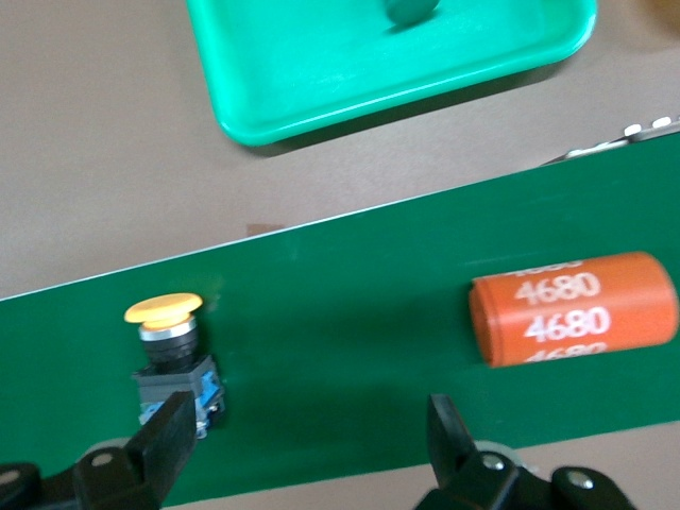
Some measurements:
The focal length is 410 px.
Operator: If you had to nudge the yellow-capped button at (170, 351) into the gripper's reach, which direction, right or left, in the camera frame would you nudge it?
Robot: Right
Operator: If the picture were gradually cropped from its right side, which of the orange cylinder at (574, 308) or the yellow-capped button at (170, 351) would survive longer?
Robot: The yellow-capped button
